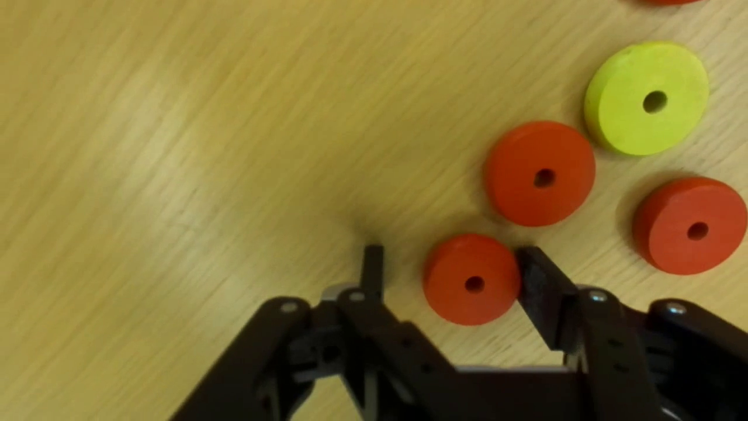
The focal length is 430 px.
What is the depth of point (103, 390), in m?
0.186
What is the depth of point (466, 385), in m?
0.080
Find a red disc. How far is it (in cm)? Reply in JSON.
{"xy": [471, 276], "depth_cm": 16.2}
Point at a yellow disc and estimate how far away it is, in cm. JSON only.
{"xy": [647, 91], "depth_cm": 13.6}
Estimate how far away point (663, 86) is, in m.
0.135
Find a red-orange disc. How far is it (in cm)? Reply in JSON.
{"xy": [692, 215], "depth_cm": 15.1}
